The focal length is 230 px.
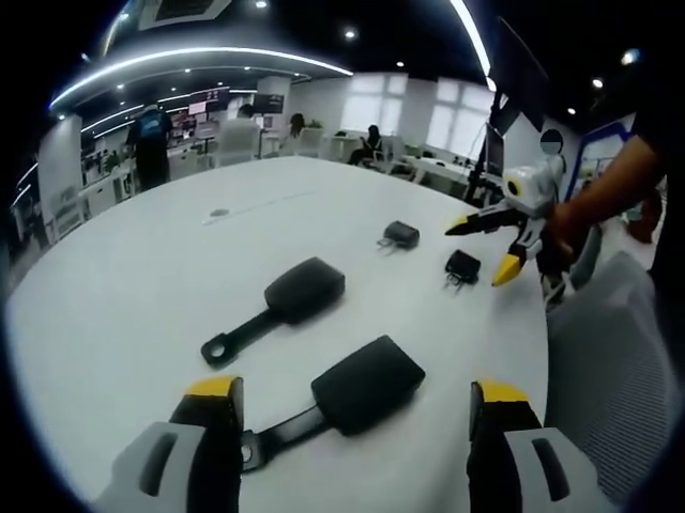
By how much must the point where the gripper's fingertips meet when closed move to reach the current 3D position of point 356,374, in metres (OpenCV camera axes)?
(0.000, 0.009, 0.029)

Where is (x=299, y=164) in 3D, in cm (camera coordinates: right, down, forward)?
(-23.6, -49.7, 90.5)

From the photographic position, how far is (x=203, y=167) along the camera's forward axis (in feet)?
7.549

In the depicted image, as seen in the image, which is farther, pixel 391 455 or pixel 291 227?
pixel 291 227

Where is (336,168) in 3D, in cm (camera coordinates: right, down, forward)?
(-6.6, -45.1, 87.6)

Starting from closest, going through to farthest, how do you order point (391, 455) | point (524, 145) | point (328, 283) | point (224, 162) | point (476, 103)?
point (391, 455) < point (328, 283) < point (224, 162) < point (524, 145) < point (476, 103)

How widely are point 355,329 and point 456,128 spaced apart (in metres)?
4.837

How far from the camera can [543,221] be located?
0.234m

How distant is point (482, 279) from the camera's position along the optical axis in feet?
1.045

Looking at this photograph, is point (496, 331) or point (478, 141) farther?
point (478, 141)

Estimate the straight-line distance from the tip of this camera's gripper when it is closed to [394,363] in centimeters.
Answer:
4.7

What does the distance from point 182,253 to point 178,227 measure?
11.5 cm

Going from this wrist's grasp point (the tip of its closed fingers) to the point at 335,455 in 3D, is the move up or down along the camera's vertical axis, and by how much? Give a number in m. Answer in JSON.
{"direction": "down", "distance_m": 0.062}

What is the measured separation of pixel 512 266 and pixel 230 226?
17.20 inches

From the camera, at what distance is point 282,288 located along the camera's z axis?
0.691 feet

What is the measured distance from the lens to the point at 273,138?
3.541 metres

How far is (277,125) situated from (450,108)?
347.5 centimetres

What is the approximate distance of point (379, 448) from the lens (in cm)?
12.4

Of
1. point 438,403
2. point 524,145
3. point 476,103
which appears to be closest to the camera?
point 438,403

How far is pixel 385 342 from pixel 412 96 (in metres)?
5.275

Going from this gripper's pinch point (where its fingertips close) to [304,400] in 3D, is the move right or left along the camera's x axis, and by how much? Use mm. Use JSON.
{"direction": "left", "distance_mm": 39}

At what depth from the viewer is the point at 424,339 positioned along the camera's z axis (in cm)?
21.3

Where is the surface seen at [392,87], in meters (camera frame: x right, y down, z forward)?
(0.873, -4.134, 3.649)

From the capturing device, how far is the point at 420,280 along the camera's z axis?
0.293m

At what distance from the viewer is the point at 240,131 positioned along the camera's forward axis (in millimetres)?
2089

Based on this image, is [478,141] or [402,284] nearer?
[402,284]

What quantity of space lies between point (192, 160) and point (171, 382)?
3.177 meters
